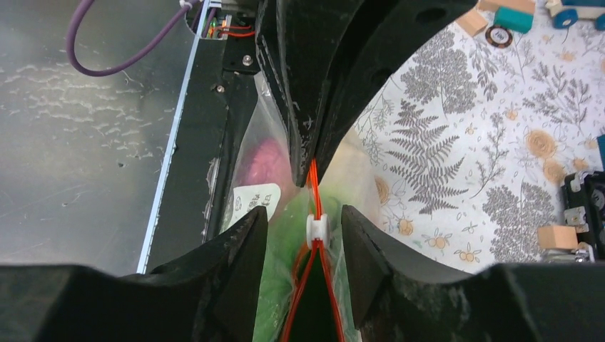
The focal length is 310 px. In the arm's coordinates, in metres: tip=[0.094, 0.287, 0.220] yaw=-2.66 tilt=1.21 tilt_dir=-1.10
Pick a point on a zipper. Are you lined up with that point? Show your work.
Zipper: pixel (317, 229)
Where the gripper would land if it went straight down: (303, 218)
Error right in the picture ≈ 0.006 m
Error up in the picture ≈ -0.010 m
Picture right, in the arm's axes = (cos(yaw), sin(yaw)) = (cos(-2.66), sin(-2.66)) = (-0.886, -0.463)
Picture up, in the arm's axes = (-sin(yaw), cos(yaw)) = (0.463, -0.886)
Move = error right × picture right + error up × picture up = 0.006 × (-0.886, -0.463) + (-0.010) × (0.463, -0.886) = (-0.010, 0.006) m
Goal = tip + move = (0.094, 0.287) + (-0.010, 0.006) = (0.084, 0.293) m
Length of the move = √((-0.010)² + 0.006²) = 0.012 m
Lined up (within 0.02 m)? 0.012 < 0.02, so yes
